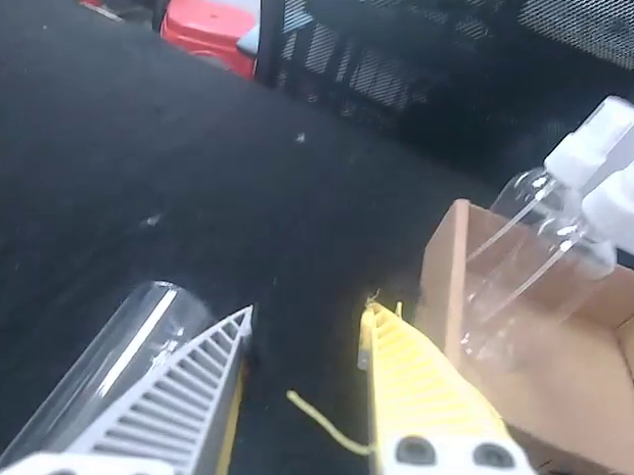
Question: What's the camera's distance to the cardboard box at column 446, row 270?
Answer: Relative to the camera, the cardboard box at column 446, row 270 sits at a depth of 25.0 centimetres.

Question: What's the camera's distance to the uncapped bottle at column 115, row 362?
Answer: Relative to the camera, the uncapped bottle at column 115, row 362 sits at a depth of 19.6 centimetres.

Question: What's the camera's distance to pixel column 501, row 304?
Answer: Relative to the camera, pixel column 501, row 304 sits at a depth of 28.5 centimetres.

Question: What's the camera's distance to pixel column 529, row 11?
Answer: Relative to the camera, pixel column 529, row 11 sits at a depth of 45.0 centimetres.

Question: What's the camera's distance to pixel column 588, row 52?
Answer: Relative to the camera, pixel column 588, row 52 sits at a depth of 46.1 centimetres.

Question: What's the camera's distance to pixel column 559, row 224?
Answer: Relative to the camera, pixel column 559, row 224 sits at a depth of 22.5 centimetres.

